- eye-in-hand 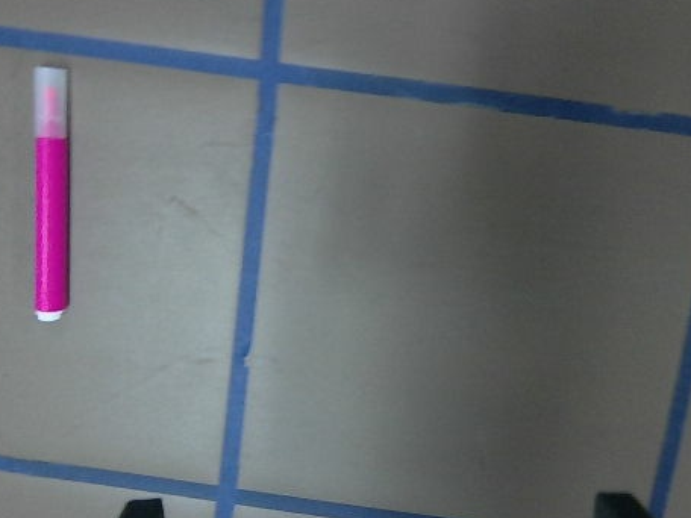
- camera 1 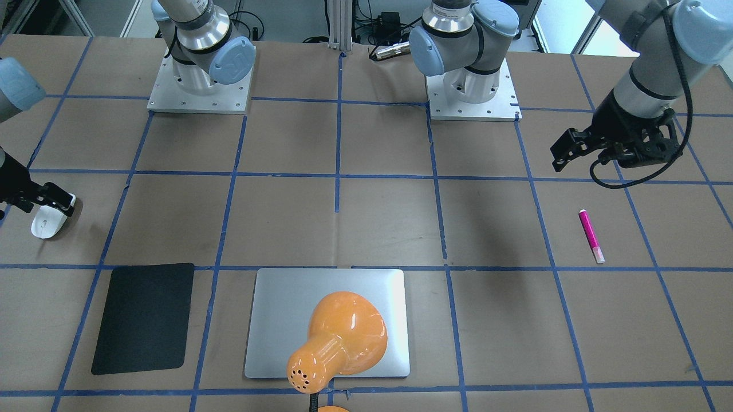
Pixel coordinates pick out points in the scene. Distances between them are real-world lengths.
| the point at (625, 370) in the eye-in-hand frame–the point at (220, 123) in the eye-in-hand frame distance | 256 mm. |
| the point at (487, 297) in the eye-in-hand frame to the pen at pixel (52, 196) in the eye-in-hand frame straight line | 236 mm. |
